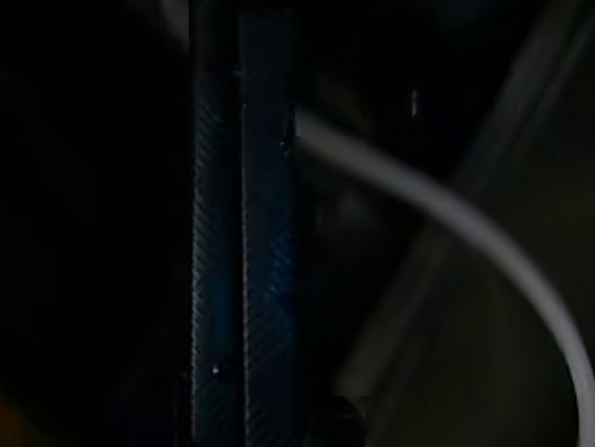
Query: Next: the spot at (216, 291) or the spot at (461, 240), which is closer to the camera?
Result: the spot at (216, 291)
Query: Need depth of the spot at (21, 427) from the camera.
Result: 37cm
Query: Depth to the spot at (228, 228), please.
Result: 10cm
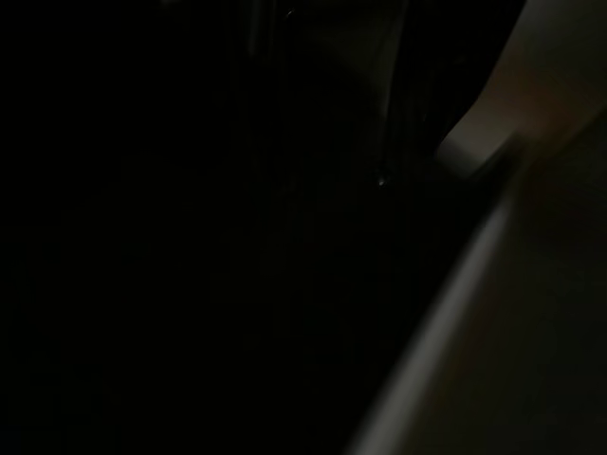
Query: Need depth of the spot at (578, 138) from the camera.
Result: 77cm
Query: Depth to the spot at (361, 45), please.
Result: 86cm
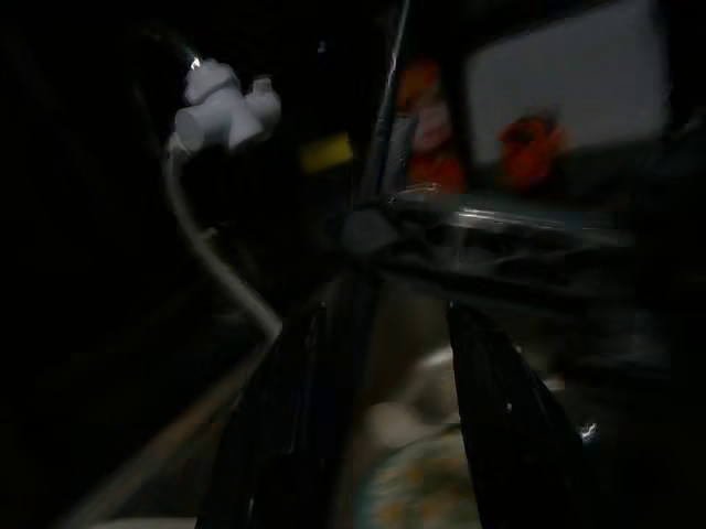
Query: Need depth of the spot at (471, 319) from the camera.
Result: 10cm
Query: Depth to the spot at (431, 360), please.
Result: 63cm
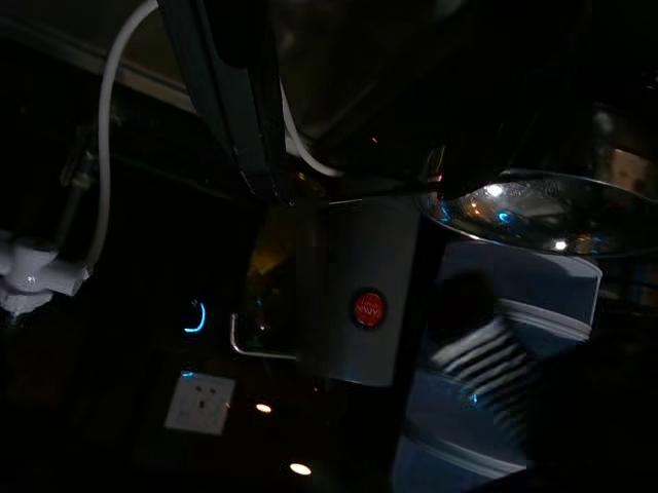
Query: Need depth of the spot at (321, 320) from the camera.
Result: 47cm
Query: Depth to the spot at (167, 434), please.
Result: 59cm
